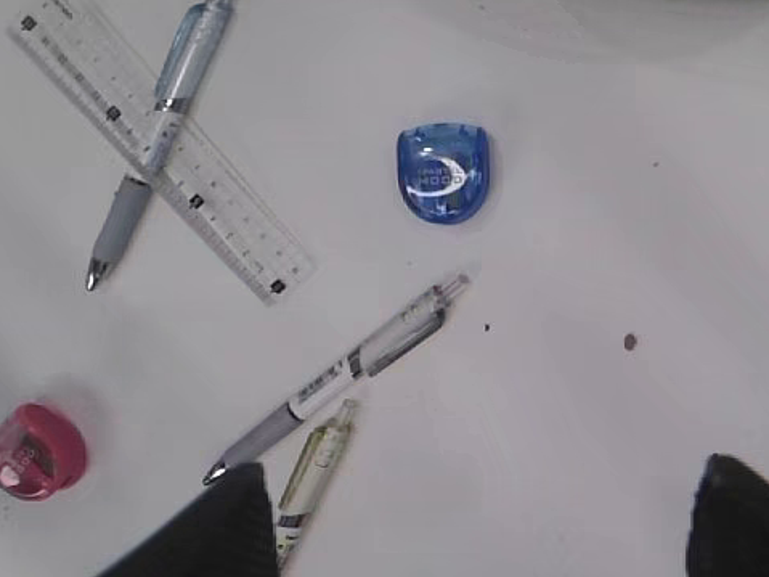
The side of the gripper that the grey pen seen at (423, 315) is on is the left.
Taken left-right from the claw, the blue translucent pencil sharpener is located 1.1 cm left.
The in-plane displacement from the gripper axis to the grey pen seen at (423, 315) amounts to 1.9 cm left and 6.3 cm down.
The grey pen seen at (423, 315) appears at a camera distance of 33.1 cm.
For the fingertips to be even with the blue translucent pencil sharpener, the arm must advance 21.3 cm.
